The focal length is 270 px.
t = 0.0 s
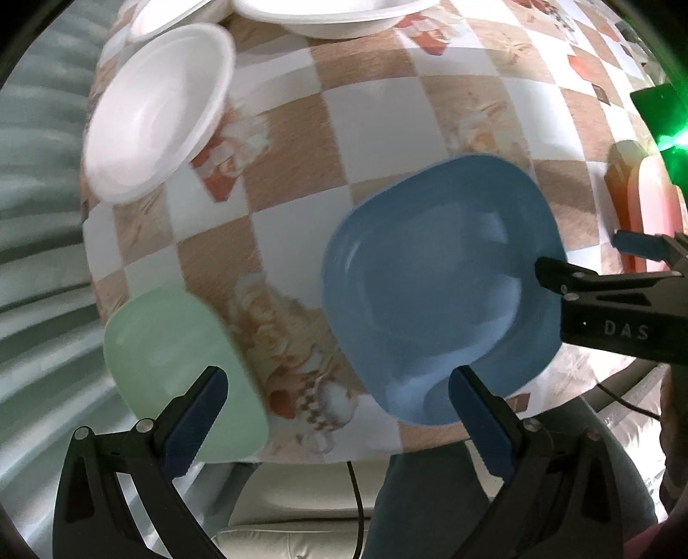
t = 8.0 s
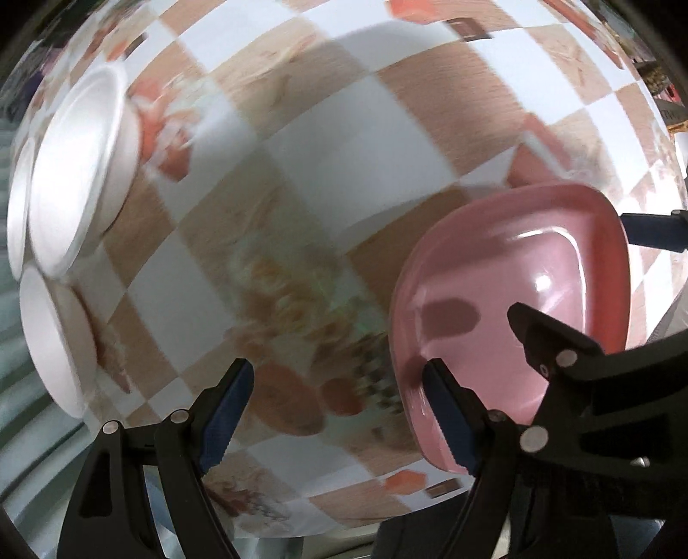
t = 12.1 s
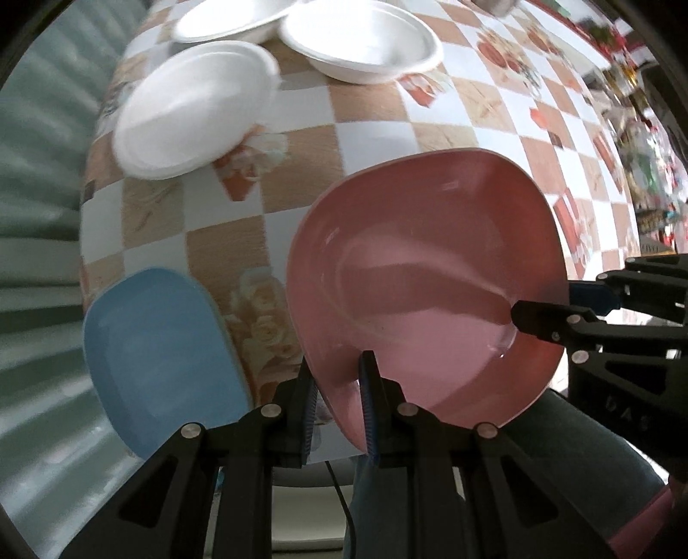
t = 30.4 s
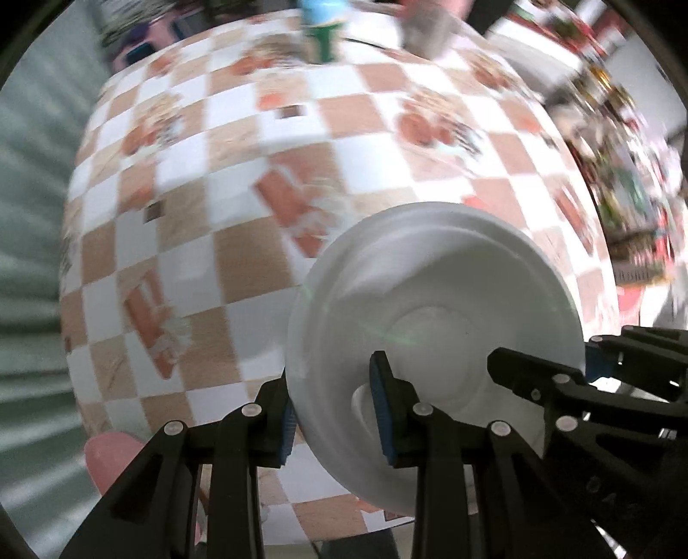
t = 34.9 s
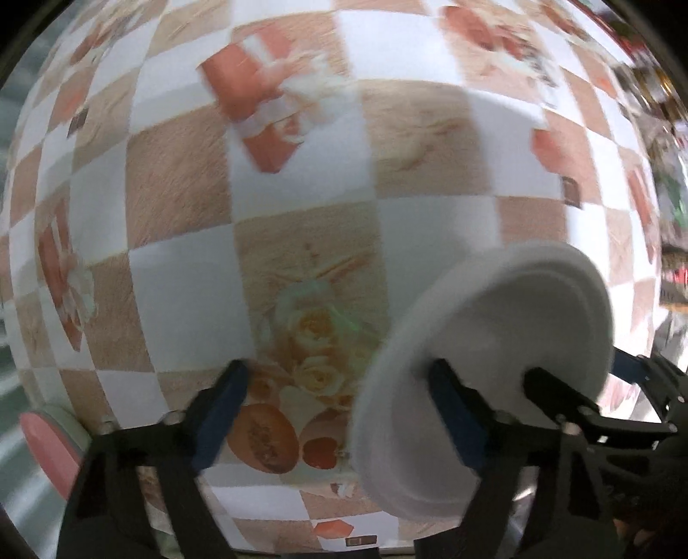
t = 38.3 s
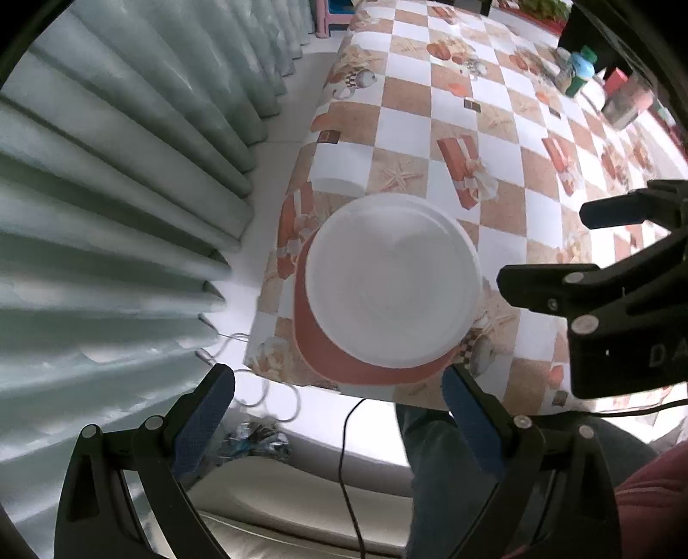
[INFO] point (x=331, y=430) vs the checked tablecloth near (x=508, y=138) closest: The checked tablecloth near (x=508, y=138).
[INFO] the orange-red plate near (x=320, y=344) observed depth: 8.4 inches.
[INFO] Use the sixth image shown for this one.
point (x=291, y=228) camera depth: 10.4 inches.
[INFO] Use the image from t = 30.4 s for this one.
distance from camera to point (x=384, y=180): 9.1 inches.
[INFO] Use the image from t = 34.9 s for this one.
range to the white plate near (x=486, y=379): 4.6 inches.
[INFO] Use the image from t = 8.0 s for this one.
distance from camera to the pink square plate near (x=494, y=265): 4.1 inches.
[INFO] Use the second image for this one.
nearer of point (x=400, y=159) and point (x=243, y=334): Point (x=400, y=159).
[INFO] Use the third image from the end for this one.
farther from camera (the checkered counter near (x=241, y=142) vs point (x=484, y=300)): The checkered counter near (x=241, y=142).
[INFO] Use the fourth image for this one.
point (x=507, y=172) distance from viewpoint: 9.4 inches.
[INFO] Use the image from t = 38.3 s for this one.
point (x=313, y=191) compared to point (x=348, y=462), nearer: Point (x=313, y=191).
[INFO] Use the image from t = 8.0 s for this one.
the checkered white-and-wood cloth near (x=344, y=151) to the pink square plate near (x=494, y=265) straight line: 3.3 inches.
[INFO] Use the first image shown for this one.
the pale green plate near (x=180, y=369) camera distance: 7.7 inches.
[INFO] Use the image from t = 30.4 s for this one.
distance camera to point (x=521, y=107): 9.9 inches.
